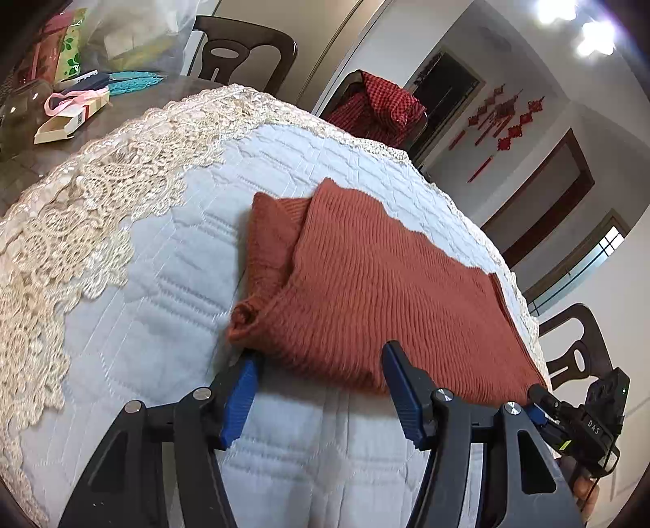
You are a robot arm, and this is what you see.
1. which one is more distant the pale blue quilted cover seen at 162,293 or pixel 190,160
Pixel 190,160
2. which one is more distant the red checked cloth seen at 377,106 or pixel 371,286
The red checked cloth seen at 377,106
3. which one is more distant the rust-red knit sweater seen at 377,280 or pixel 360,312
The rust-red knit sweater seen at 377,280
